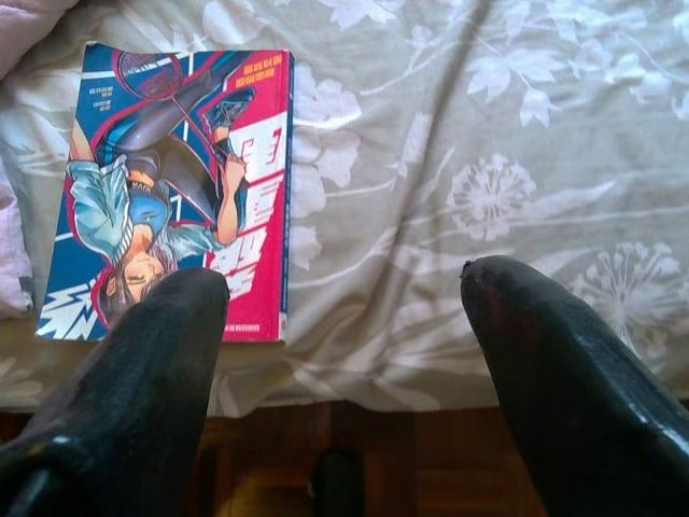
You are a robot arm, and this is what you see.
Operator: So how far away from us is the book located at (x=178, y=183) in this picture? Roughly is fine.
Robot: 30cm.
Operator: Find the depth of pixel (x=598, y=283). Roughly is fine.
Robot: Roughly 29cm from the viewpoint.
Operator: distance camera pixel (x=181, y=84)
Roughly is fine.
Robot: The depth is 32cm.
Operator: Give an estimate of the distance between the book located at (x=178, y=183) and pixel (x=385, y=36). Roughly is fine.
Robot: approx 19cm
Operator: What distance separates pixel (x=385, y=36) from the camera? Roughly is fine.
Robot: That's 33cm.
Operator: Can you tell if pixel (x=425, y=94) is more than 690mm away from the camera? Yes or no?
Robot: no
